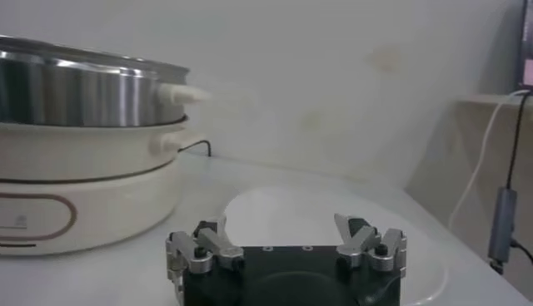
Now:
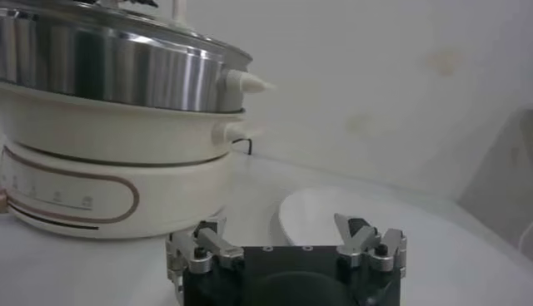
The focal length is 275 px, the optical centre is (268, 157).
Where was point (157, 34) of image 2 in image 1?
[87, 58]
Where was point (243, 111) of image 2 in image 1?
[186, 119]
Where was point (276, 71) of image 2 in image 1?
[231, 75]
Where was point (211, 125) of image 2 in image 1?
[147, 137]
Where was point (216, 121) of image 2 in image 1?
[152, 134]
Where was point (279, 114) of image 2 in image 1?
[235, 116]
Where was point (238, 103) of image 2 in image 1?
[179, 113]
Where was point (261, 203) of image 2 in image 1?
[212, 206]
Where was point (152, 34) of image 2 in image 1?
[81, 59]
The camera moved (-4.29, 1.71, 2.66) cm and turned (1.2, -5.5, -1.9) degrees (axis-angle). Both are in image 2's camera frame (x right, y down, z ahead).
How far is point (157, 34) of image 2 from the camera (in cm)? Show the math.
In image 1: (87, 58)
Lens distortion: small
With the camera's turn undone = (87, 58) rotated by (-1.2, 5.5, 1.9) degrees = (127, 65)
Shift in y = 65 − 34 = 31 px
Pixels from centre = 65 − 157 = -92 px
Depth = (focal length × move down − pixels from centre × move ahead) ÷ shift = (275 × 1.71 − (-92) × 2.66) ÷ 31 = (470.25 − (-244.72)) ÷ 31 = 714.97 ÷ 31 = 23.1 cm
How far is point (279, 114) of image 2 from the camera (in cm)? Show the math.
In image 1: (235, 116)
Lens distortion: small
With the camera's turn undone = (235, 116) rotated by (-1.2, 5.5, 1.9) degrees = (263, 121)
Shift in x = 263 − 279 = -16 px
Pixels from centre = 263 − 268 = -5 px
Depth = (focal length × move right − pixels from centre × move ahead) ÷ shift = (275 × (-4.29) − (-5) × 2.66) ÷ (-16) = (-1179.75 − (-13.3)) ÷ (-16) = -1166.45 ÷ (-16) = 72.9 cm
